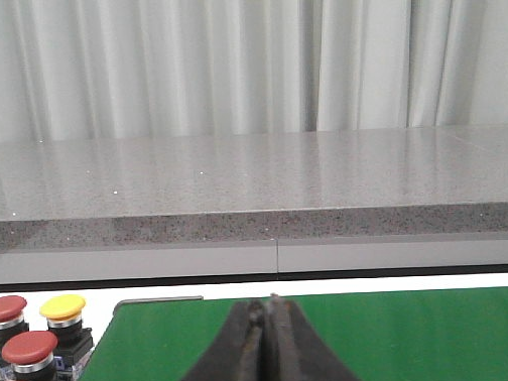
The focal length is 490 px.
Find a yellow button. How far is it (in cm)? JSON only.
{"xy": [66, 306], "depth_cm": 42.9}
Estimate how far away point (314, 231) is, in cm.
59.8
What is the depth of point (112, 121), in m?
1.039
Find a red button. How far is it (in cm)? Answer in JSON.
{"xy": [27, 348], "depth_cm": 36.8}
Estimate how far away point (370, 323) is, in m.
0.392
